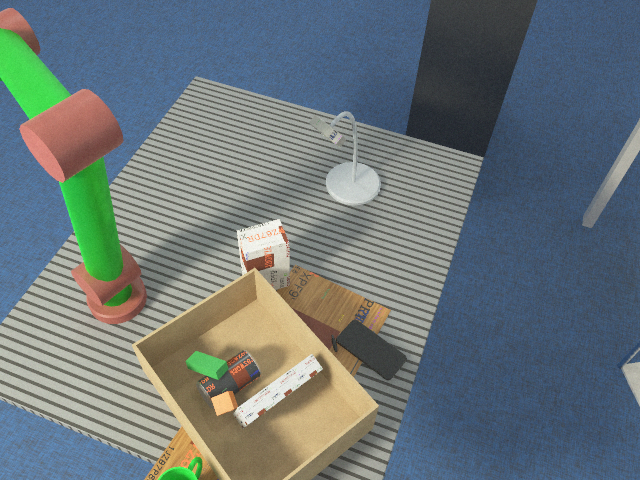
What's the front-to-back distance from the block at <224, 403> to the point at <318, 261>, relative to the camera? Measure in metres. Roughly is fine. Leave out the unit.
0.3
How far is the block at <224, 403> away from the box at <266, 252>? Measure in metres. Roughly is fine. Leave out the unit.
0.3
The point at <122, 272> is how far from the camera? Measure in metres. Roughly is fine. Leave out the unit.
1.3
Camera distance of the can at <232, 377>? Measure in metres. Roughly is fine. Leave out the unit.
1.3
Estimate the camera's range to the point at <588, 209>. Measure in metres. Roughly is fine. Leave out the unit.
2.6
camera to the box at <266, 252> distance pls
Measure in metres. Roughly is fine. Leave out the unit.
1.3
